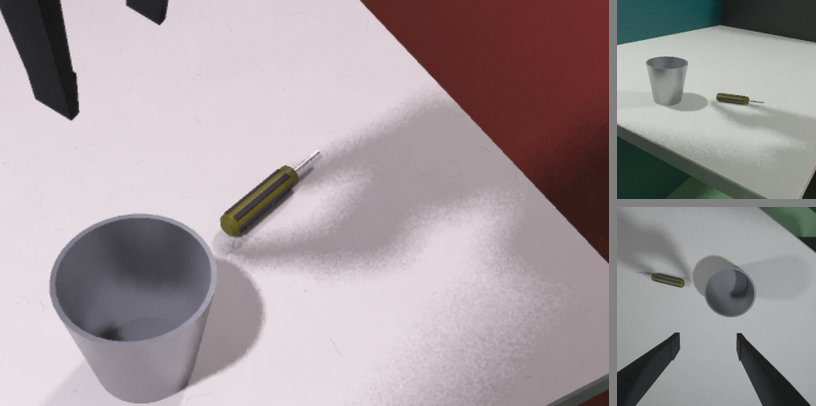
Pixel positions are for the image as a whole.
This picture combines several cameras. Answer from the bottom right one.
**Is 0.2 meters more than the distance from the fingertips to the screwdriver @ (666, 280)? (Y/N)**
N

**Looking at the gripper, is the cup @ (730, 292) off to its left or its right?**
right

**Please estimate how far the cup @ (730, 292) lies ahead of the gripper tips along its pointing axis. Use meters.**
0.214

